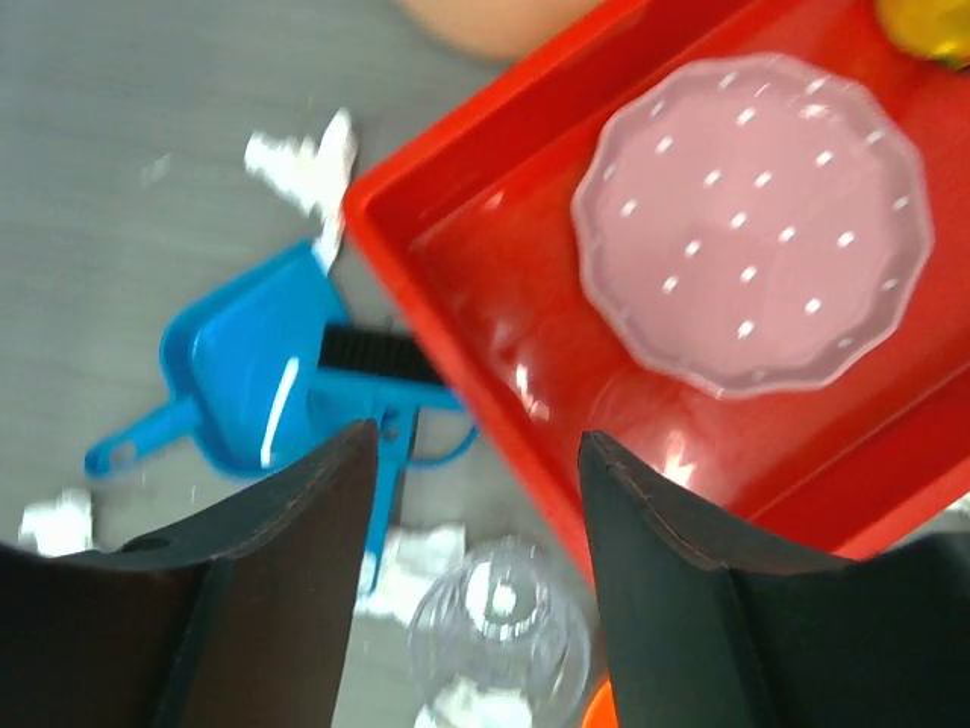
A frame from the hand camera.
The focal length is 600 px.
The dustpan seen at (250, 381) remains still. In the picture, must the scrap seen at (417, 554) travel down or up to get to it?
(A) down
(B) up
B
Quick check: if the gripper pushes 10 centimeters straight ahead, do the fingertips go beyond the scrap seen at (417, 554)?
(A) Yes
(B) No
A
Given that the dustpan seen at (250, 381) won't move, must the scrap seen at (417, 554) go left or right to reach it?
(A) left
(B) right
A
